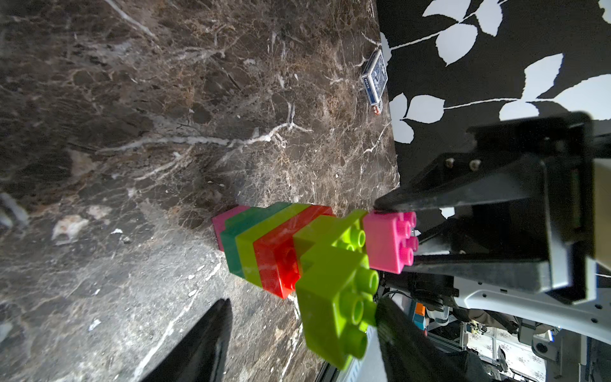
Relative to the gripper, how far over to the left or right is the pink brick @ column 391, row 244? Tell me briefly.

It comes to 0.053 m right.

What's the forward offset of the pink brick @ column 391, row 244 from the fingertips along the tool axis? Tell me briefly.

Roughly 0.035 m ahead of the tips.

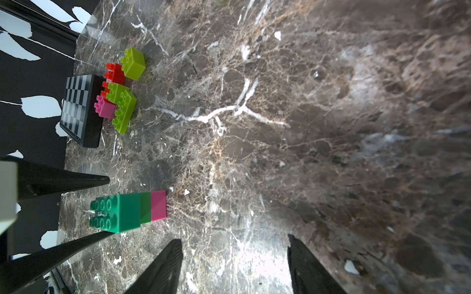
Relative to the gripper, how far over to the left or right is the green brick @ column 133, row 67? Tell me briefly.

It comes to 0.160 m left.

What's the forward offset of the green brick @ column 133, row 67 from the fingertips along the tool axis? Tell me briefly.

Roughly 0.222 m ahead of the tips.

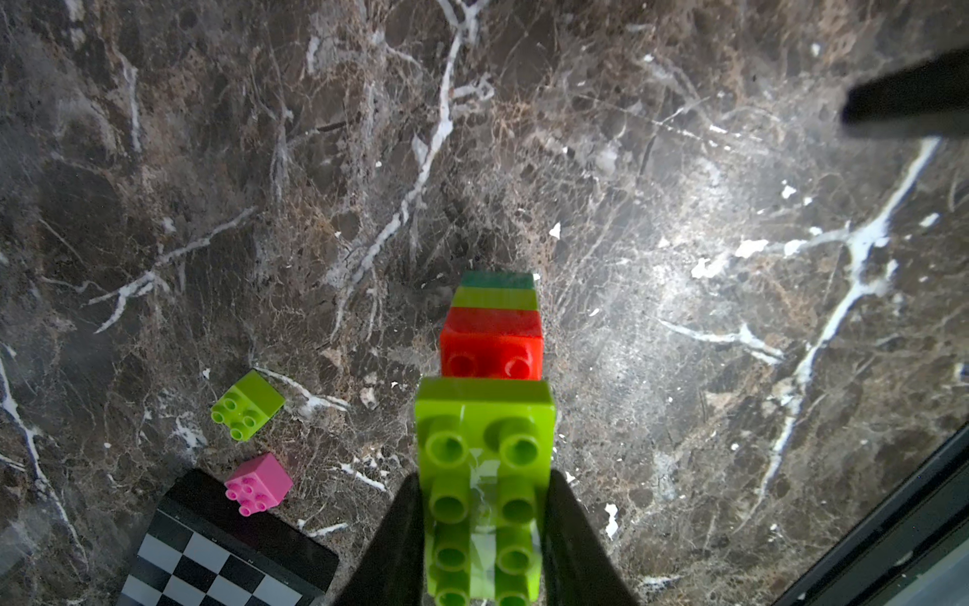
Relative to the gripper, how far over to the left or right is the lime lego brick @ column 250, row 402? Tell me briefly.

It comes to 0.150 m left.

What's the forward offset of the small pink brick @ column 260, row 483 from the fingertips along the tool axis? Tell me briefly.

Roughly 0.102 m ahead of the tips.

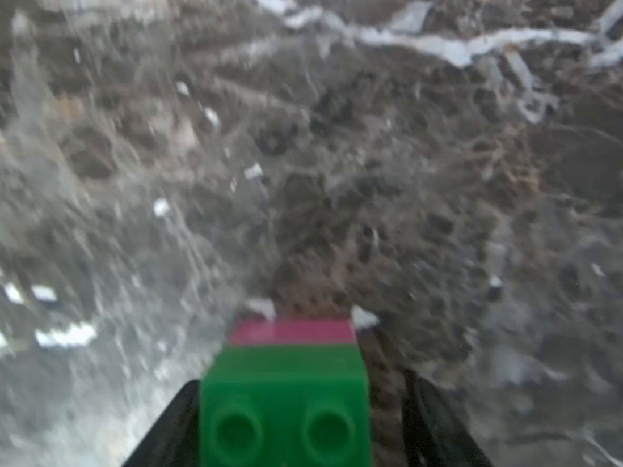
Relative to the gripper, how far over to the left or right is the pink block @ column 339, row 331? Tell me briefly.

It comes to 0.009 m right.

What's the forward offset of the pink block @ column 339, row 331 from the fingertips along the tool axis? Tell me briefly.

Roughly 0.011 m ahead of the tips.

